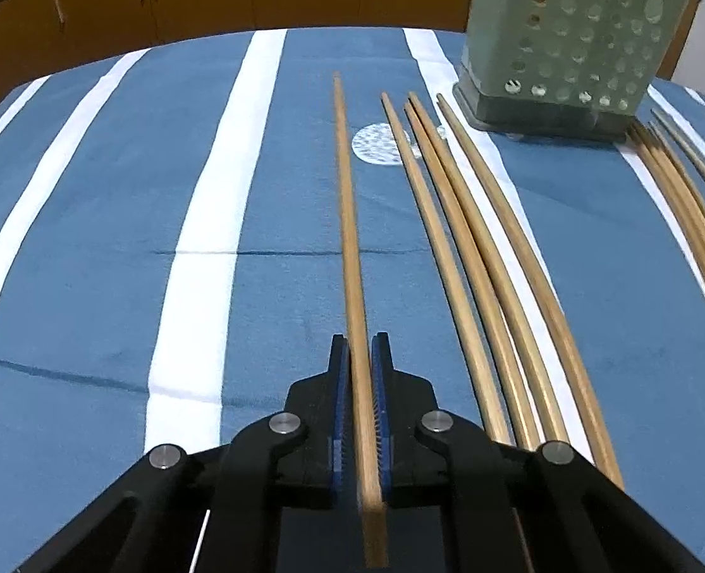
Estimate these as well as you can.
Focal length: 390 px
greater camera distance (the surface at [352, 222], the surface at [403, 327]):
surface at [352, 222]
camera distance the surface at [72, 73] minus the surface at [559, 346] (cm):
13
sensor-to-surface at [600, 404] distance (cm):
12
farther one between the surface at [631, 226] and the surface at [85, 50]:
surface at [85, 50]
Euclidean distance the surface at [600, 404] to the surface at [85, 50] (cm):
175
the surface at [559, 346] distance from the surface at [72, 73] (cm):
44
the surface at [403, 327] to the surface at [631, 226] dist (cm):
15
